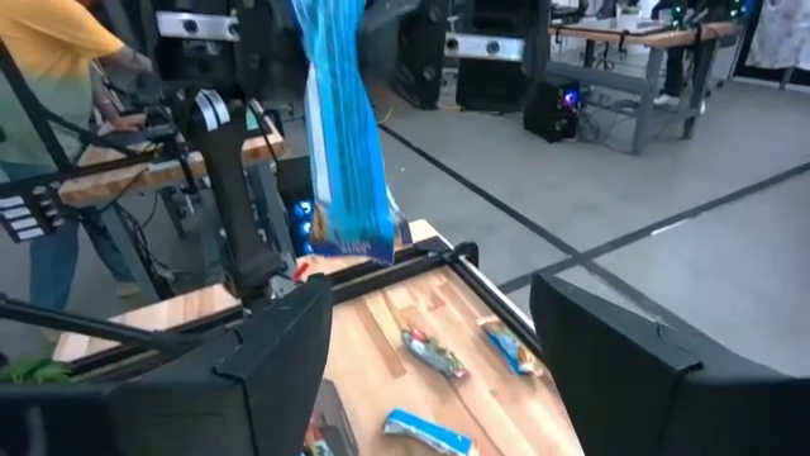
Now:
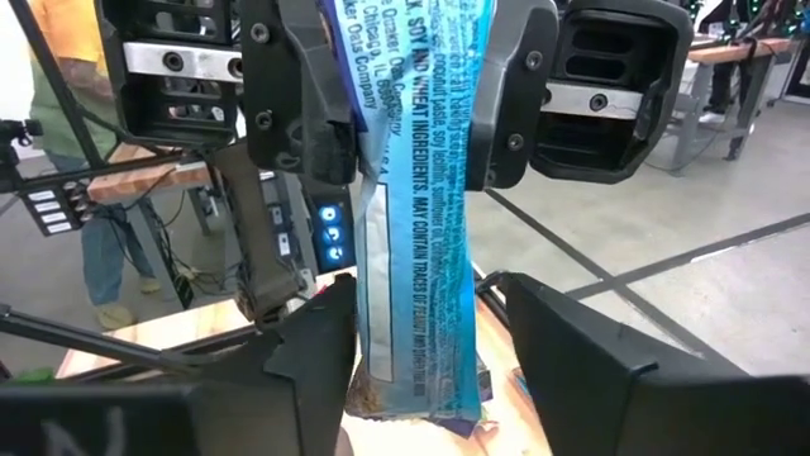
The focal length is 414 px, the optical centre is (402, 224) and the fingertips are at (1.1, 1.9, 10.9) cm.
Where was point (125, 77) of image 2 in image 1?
[158, 41]
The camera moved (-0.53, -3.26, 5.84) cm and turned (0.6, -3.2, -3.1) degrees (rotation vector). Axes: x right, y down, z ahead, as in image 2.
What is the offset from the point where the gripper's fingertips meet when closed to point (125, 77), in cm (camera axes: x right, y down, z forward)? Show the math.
Match in image 1: (158, 41)
Lens distortion: small
Without the rotation = (158, 41) rotated by (-0.6, 3.2, 3.1) degrees = (199, 40)
Shift in x = 199 - 125 = 74 px
Pixels from centre = 199 - 402 = -203 px
Depth = (focal length * move right - pixels from centre * move ahead) / shift = (414 * (-0.53) - (-203) * 5.84) / 74 = (-219.42 - (-1185.52)) / 74 = 966.1 / 74 = 13.1 cm
Right of the camera = (x - centre x) * depth / focal length = (125 - 402) * 13.1 / 414 = -8.8 cm
Down from the camera = (y - centre y) * depth / focal length = (77 - 224) * 13.1 / 414 = -4.7 cm
From the fingertips = (right, down, depth) - fingertips = (-8.8, -4.7, 13.1) - (1.1, 1.9, 10.9) = (-9.9, -6.6, 2.2) cm
Between the fingers? no
